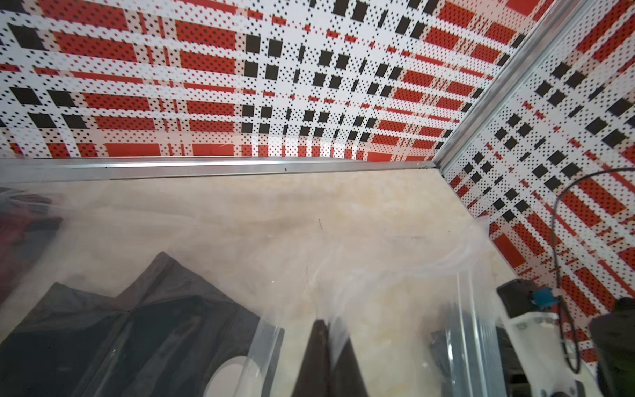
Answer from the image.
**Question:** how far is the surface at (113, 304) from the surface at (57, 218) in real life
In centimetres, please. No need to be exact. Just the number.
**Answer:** 13

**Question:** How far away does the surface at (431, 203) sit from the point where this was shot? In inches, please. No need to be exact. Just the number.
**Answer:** 19

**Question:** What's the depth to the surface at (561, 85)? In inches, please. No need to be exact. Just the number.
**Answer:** 16

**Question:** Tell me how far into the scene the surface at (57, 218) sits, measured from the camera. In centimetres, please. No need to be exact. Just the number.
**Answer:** 29

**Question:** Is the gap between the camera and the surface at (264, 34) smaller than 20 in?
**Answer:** Yes.

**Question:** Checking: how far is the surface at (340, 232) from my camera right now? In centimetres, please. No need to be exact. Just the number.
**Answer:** 38

